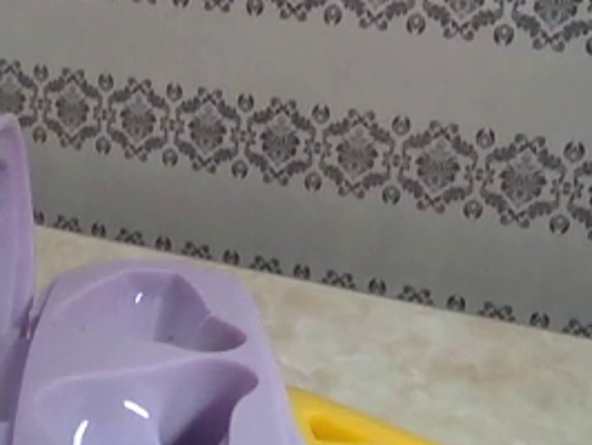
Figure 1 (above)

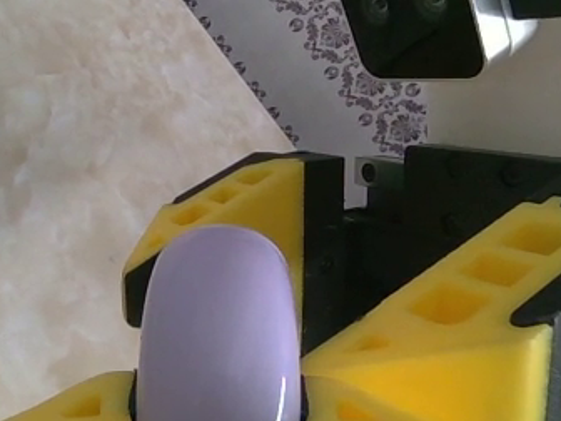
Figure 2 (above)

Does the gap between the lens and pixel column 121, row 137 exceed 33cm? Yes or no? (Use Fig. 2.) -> yes
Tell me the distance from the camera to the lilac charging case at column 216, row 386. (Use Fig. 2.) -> It's 7.1cm away.
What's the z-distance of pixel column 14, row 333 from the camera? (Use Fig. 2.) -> I'd say 29.7cm.
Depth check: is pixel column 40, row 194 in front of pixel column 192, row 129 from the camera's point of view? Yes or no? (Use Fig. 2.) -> yes
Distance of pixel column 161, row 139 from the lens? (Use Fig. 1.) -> Looks like 71.1cm.
